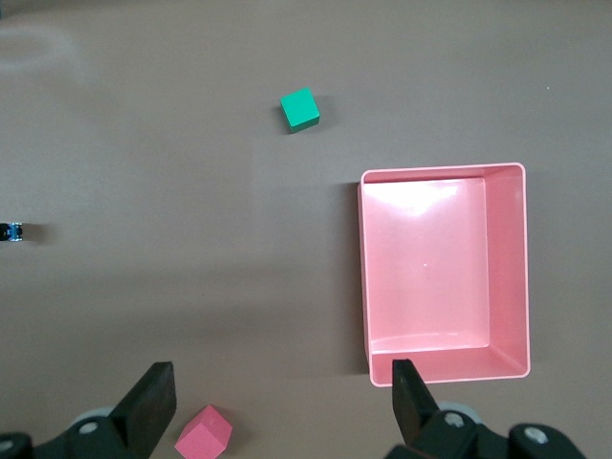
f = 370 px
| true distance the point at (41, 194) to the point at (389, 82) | 24.6 inches |
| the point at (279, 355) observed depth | 25.6 inches |
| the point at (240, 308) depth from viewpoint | 25.3 inches |
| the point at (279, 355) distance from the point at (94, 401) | 13.4 inches |
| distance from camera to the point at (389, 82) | 24.6 inches |
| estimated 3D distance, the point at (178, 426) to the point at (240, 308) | 9.5 inches |
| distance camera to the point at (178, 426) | 25.7 inches |
